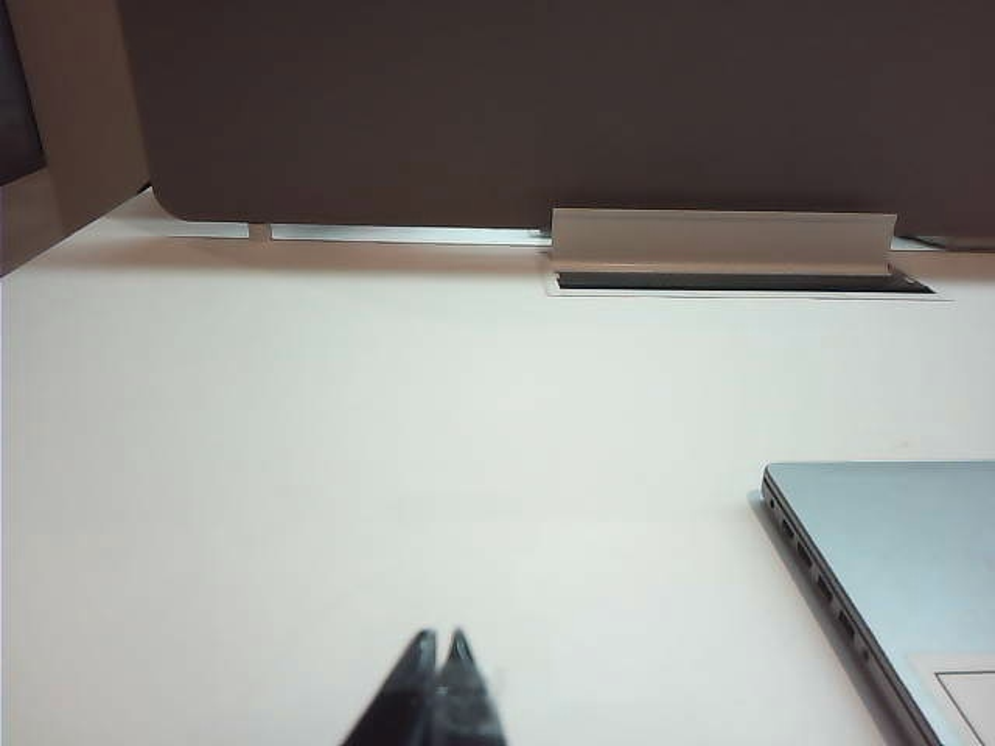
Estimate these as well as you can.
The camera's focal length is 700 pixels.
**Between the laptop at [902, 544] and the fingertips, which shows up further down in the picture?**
The fingertips.

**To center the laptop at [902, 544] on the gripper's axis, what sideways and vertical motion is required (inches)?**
Right by 7.5 in / down by 5.9 in.

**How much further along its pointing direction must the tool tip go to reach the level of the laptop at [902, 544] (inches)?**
7.4 in.

